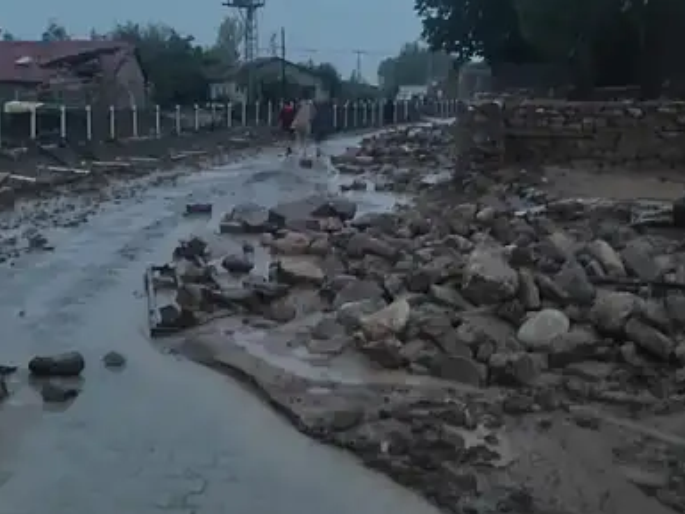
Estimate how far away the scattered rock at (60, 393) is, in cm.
610.0
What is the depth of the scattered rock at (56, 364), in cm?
656.2
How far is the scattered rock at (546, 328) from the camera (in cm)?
643.8
